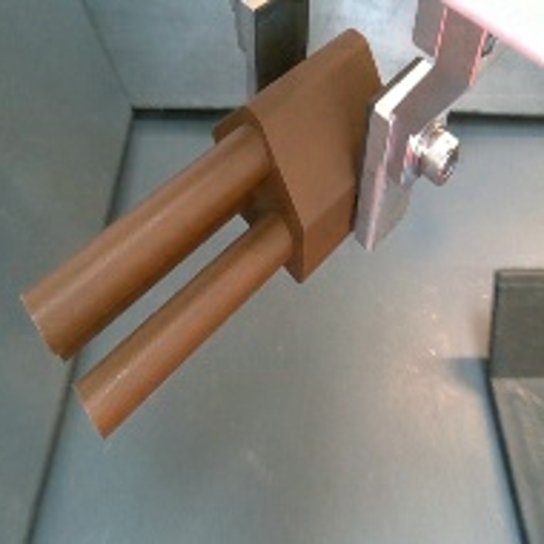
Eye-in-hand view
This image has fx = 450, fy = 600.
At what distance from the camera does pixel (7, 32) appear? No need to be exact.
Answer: 24 cm
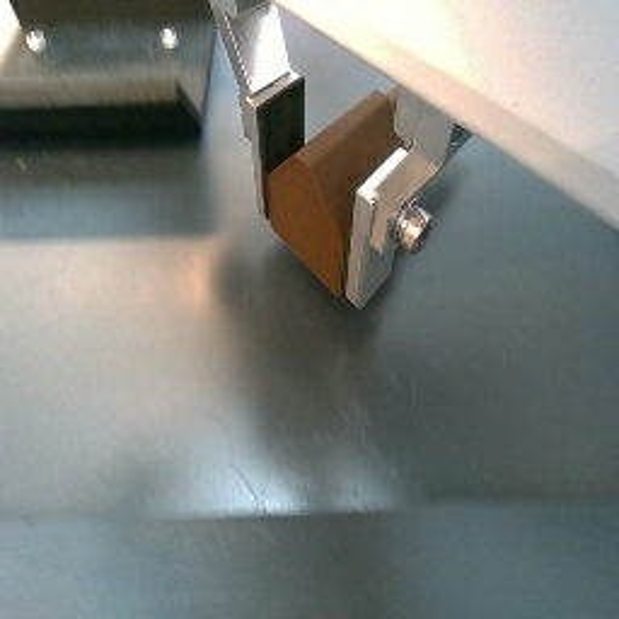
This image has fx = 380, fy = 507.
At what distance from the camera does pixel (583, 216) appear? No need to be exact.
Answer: 17 cm
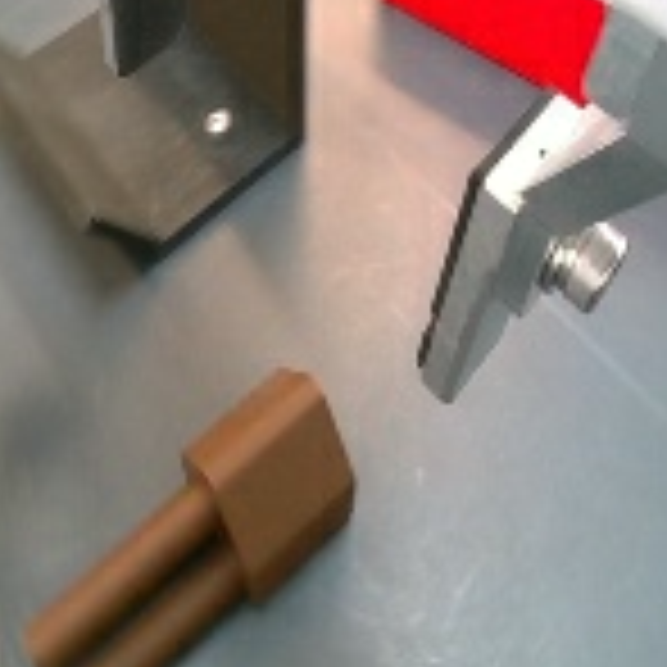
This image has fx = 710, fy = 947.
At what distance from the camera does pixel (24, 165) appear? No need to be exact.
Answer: 30 cm
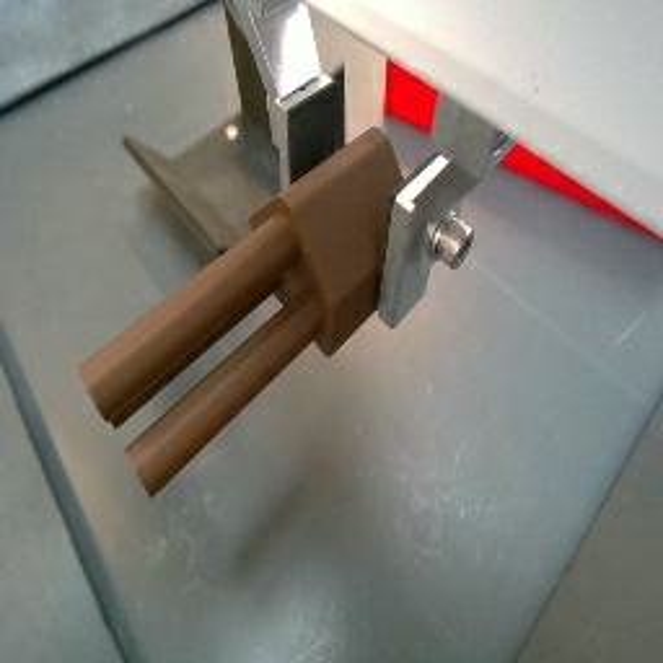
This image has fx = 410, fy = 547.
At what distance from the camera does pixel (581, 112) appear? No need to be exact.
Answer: 6 cm
